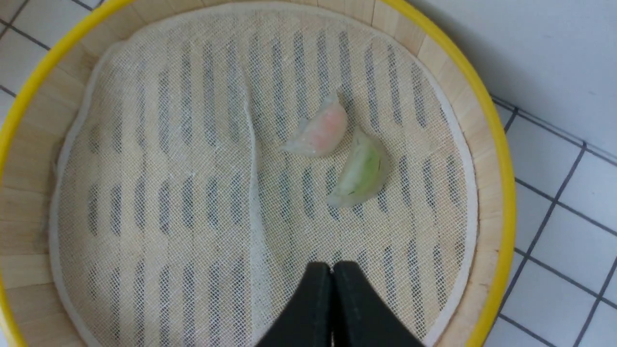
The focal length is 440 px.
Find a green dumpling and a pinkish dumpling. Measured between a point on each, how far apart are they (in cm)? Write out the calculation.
Green dumpling: at (363, 176), depth ~ 24.6 cm
Pinkish dumpling: at (318, 135), depth ~ 25.4 cm
Difference in the image plane ~ 3.5 cm
Depth difference = 25.4 - 24.6 = 0.8 cm
Distance = sqrt(difference in the image plane**2 + depth difference**2) = sqrt(3.5**2 + 0.8**2) = 3.6 cm
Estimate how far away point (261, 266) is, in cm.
24.7
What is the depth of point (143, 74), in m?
0.271
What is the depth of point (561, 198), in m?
0.274
